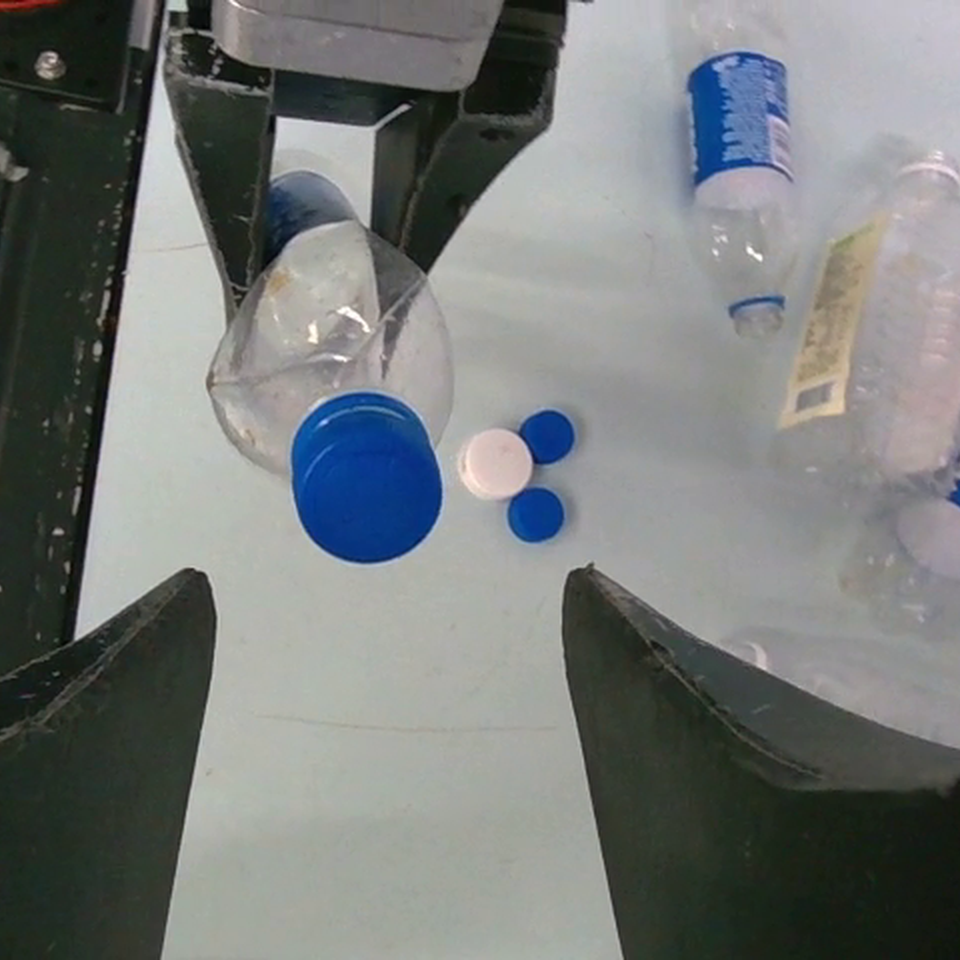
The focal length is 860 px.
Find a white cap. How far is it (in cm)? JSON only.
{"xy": [497, 465], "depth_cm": 47.7}
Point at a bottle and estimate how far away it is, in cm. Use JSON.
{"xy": [331, 365], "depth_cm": 20.9}
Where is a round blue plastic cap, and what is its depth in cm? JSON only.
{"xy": [549, 431], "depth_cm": 48.9}
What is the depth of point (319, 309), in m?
0.217
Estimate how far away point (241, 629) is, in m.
0.438
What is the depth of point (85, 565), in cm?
42.4
